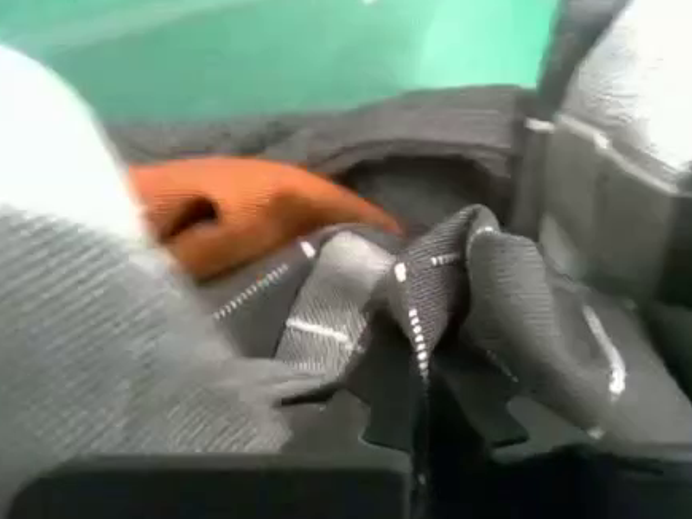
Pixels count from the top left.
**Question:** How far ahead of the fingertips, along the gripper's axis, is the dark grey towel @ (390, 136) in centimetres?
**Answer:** Along the tool axis, the dark grey towel @ (390, 136) sits beyond the tool tip by 1.1cm.

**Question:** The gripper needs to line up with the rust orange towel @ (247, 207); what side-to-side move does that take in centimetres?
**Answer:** The lateral shift required before the jaws line up with the rust orange towel @ (247, 207) is 3.4cm left.

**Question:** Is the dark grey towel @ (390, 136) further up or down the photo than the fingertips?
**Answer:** The dark grey towel @ (390, 136) is further up in the photo.

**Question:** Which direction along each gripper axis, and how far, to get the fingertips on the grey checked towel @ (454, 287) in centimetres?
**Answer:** The hand-frame displacement from the fingertips to the grey checked towel @ (454, 287) is 0.6cm right, 1.5cm up and 0.4cm back.

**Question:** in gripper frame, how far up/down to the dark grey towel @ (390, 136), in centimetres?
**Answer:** The up/down move of the end effector in its own frame that lines it up with the dark grey towel @ (390, 136) is 4.2cm up.

